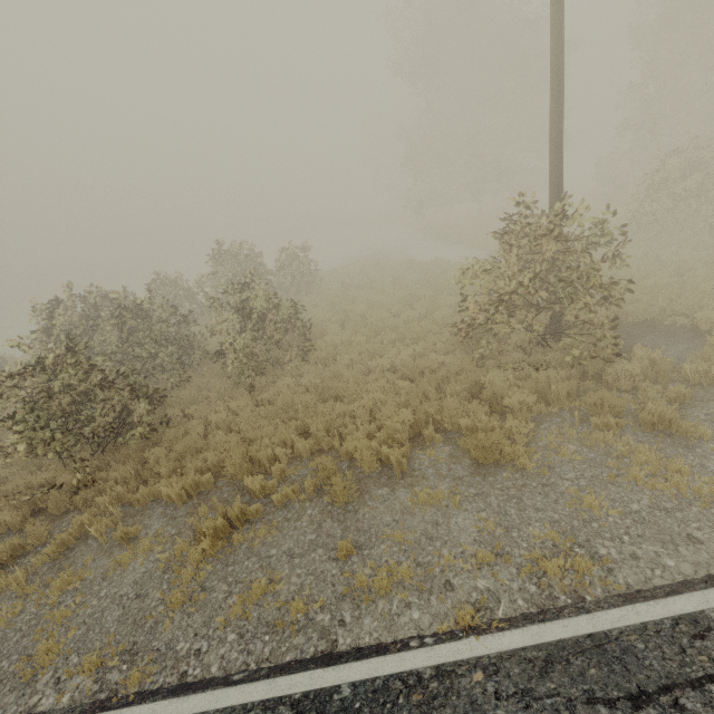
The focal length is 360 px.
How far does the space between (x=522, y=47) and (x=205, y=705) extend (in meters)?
34.6

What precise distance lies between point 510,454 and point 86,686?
249 inches

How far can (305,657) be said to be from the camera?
12.8 feet

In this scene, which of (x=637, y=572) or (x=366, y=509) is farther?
(x=366, y=509)

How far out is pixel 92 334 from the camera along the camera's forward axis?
37.0 feet

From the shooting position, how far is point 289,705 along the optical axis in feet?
11.3

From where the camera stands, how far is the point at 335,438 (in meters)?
7.51

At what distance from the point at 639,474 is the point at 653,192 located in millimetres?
14591

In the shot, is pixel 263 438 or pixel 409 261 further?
pixel 409 261

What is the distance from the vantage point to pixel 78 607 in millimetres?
5121

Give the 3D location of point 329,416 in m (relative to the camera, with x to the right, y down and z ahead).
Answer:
(-0.58, 1.27, 7.62)

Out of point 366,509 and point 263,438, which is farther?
point 263,438

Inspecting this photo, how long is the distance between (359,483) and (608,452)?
3.99m

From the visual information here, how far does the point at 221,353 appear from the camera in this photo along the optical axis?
10.5 metres

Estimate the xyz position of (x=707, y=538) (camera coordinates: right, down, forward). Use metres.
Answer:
(4.08, 2.11, 4.15)

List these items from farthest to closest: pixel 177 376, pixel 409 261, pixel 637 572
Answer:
pixel 409 261 → pixel 177 376 → pixel 637 572

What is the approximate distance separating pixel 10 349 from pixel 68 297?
21812 millimetres

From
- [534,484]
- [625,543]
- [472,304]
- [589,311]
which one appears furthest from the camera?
[472,304]

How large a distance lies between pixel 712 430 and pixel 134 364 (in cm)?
1347

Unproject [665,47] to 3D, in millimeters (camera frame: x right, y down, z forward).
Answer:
(15877, -15935, 18375)

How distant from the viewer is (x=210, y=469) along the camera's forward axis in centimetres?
744

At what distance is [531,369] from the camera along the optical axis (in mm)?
7488

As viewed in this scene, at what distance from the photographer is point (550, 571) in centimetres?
408
